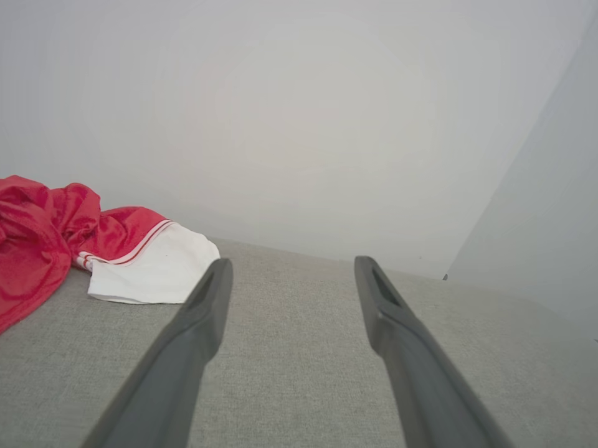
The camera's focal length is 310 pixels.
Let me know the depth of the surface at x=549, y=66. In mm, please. I'd estimate 597mm.
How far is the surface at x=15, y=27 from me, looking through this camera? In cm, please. I'd estimate 43.1cm.
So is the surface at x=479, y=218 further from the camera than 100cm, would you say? No.
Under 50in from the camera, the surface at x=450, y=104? Yes.
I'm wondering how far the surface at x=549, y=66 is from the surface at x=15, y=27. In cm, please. That's roughly 95.8cm.
